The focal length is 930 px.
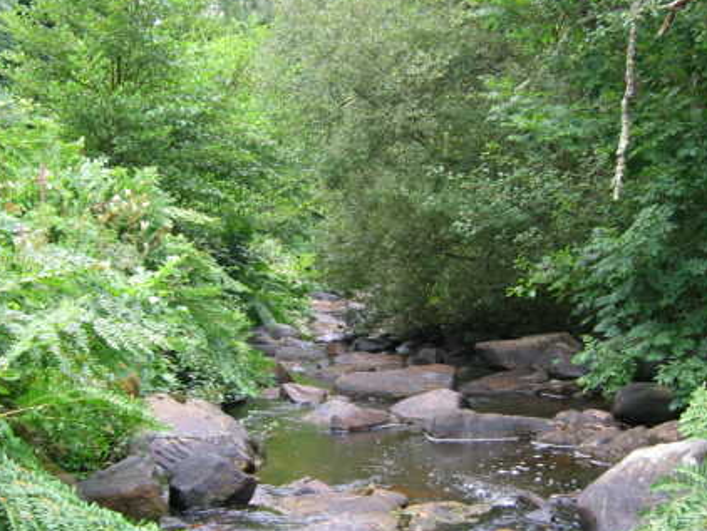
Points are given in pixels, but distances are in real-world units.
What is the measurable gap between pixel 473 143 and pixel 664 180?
269 inches

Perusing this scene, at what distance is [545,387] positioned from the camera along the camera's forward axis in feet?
43.1

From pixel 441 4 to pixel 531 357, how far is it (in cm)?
564

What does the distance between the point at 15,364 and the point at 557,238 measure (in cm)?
900

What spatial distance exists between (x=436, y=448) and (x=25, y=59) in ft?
22.4

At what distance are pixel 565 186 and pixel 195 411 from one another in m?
4.14

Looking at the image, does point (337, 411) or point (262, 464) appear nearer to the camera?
point (262, 464)

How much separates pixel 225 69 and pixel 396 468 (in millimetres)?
5703

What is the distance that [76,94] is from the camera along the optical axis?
1037 cm

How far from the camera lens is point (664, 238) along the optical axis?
750cm

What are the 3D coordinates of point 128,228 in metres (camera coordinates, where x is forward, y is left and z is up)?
(6.81, 1.65, 0.27)

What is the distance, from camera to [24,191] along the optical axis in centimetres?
573

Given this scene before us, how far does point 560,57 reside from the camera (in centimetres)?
794

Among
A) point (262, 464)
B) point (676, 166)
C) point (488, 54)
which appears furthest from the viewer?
point (488, 54)

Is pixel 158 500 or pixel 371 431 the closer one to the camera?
pixel 158 500

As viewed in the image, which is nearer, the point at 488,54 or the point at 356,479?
the point at 356,479

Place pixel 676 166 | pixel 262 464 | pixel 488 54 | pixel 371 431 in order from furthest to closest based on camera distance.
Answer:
pixel 488 54, pixel 371 431, pixel 262 464, pixel 676 166

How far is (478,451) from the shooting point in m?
9.70

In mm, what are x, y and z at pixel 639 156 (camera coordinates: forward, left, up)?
(7967, -2451, 934)

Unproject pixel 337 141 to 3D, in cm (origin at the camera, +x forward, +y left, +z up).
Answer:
(1496, 26, 200)

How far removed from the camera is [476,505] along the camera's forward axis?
750 centimetres

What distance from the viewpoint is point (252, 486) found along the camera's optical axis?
289 inches

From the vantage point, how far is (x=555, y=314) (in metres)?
15.8
